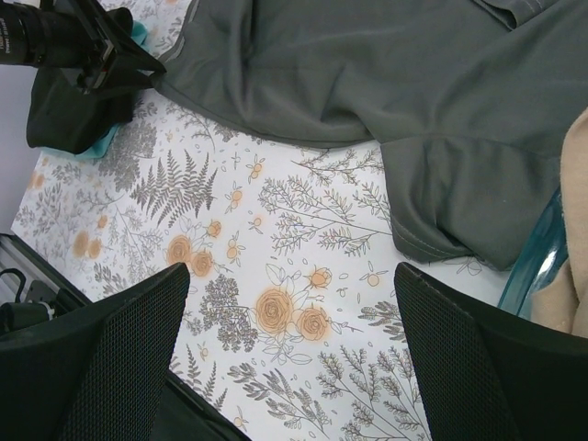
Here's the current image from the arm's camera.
- Could you check if the spot at pixel 231,371 is closer to the camera than 0.2 metres? Write 1 for yes and 0 for no.
- 0
- Depth to the spot at pixel 294,310, please. (in m)
- 0.31 metres
- what is distance of the spot at pixel 407,29 to the camera
(in m)
- 0.32 metres
- How distant is the spot at pixel 306,417 from the spot at pixel 294,310, in m?
- 0.09 metres
- What's the camera's distance to the spot at pixel 306,417, in m?
- 0.29 metres
- The spot at pixel 248,16 or the spot at pixel 381,325: which one is farther away from the camera?
- The spot at pixel 248,16
- Depth to the spot at pixel 164,93, please. (in m)
- 0.49 metres
